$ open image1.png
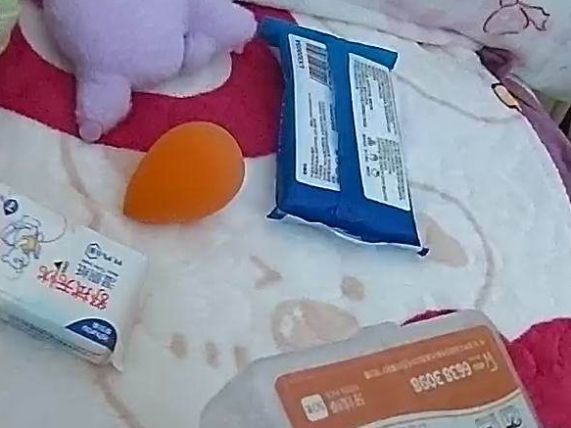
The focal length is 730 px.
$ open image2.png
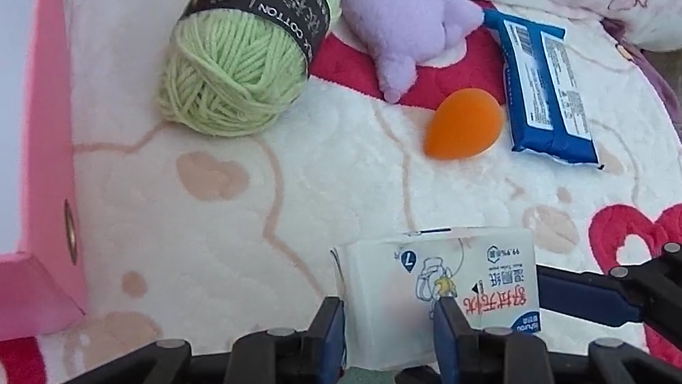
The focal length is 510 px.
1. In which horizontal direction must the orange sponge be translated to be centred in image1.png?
Right
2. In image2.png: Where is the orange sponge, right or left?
Right
